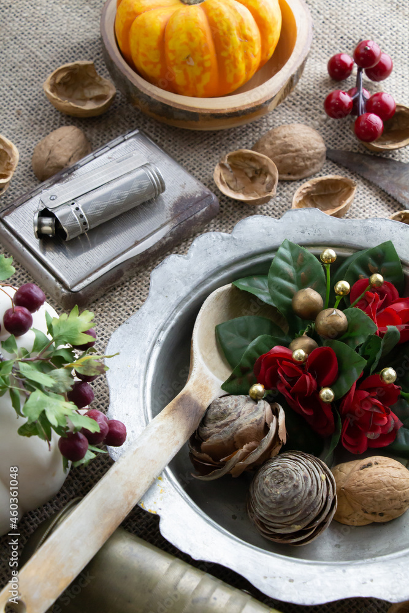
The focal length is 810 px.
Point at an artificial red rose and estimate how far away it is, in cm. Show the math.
Position in the image: (301, 382)
Edges: (271, 349), (333, 429)
Size in the image = √((333 − 271)² + (429 − 349)²) = 101 px
Real size ≈ 3.6 cm
Distance from the camera = focal length × real size ÷ size in the image = 810 × 3.6 ÷ 101 = 28.9 cm
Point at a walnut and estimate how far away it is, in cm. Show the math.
Position in the image: (293, 150)
Edges: (257, 140), (324, 160)
Size in the image = √((324 − 257)² + (160 − 140)²) = 70 px
Real size ≈ 3.5 cm
Distance from the camera = focal length × real size ÷ size in the image = 810 × 3.5 ÷ 70 = 40.5 cm
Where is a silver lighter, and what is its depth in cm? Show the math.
Position in the image: (96, 197)
Edges: (35, 225), (159, 170)
Size in the image = √((159 − 35)² + (225 − 170)²) = 136 px
Real size ≈ 6.2 cm
Distance from the camera = focal length × real size ÷ size in the image = 810 × 6.2 ÷ 136 = 36.9 cm
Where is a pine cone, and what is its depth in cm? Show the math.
Position in the image: (236, 436)
Edges: (192, 461), (282, 410)
Size in the image = √((282 − 192)² + (461 − 410)²) = 103 px
Real size ≈ 3.6 cm
Distance from the camera = focal length × real size ÷ size in the image = 810 × 3.6 ÷ 103 = 28.3 cm
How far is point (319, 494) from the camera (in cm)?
27.6
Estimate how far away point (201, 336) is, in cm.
31.0
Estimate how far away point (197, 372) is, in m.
0.301
